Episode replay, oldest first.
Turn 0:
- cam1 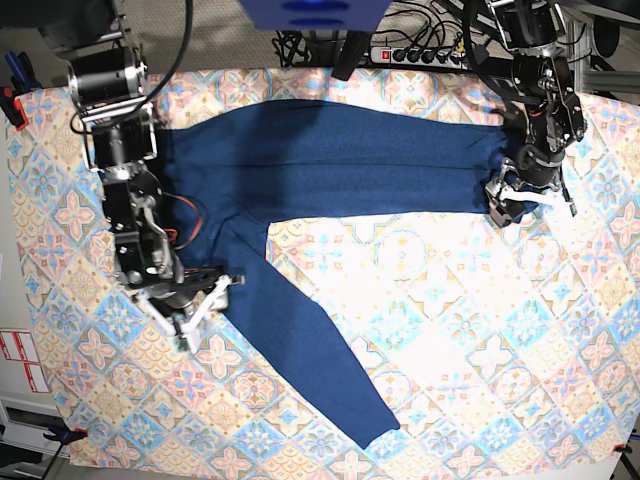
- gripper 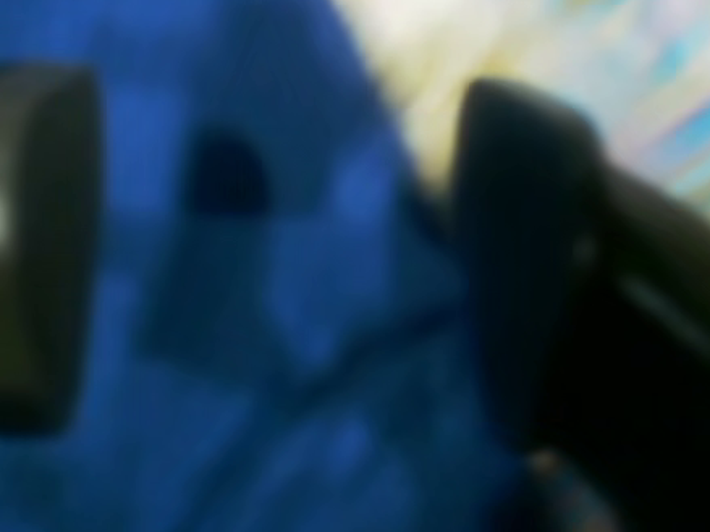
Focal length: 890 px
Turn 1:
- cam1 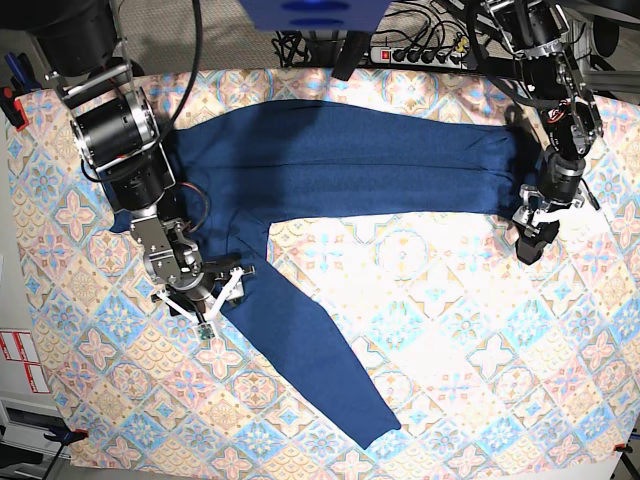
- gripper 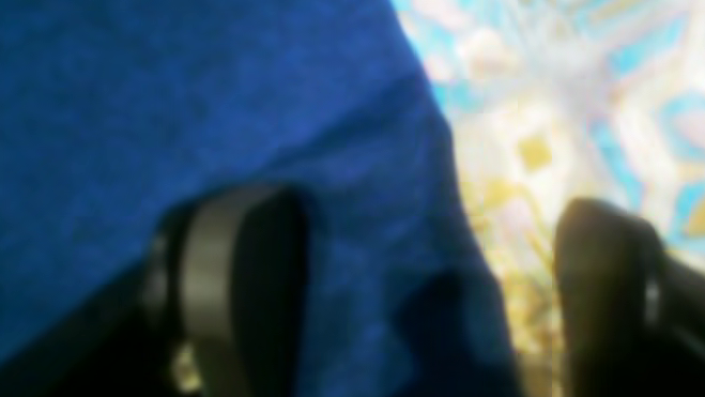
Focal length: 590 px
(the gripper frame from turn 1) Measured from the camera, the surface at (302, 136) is twelve centimetres away.
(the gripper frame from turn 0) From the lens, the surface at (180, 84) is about nineteen centimetres away.
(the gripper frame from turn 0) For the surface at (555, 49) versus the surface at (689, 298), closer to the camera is the surface at (689, 298).
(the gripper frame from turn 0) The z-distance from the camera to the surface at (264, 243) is nineteen centimetres.
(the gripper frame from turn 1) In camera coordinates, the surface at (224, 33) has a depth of twelve centimetres.
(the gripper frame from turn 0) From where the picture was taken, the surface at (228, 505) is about nineteen centimetres away.
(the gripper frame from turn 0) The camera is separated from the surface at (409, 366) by nineteen centimetres.
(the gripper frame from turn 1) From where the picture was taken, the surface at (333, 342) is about eleven centimetres away.
